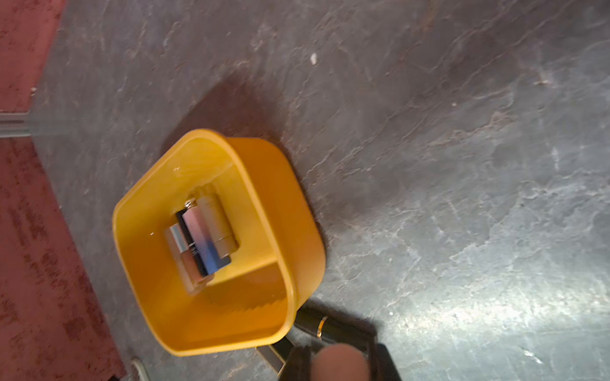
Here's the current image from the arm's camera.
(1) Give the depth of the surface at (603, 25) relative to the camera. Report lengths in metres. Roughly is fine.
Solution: 0.13 metres
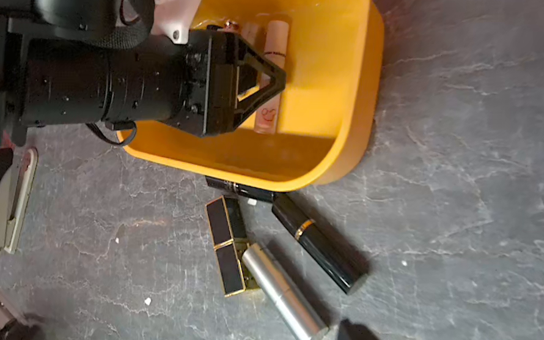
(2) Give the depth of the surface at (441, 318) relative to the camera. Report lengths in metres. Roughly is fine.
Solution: 0.29 metres
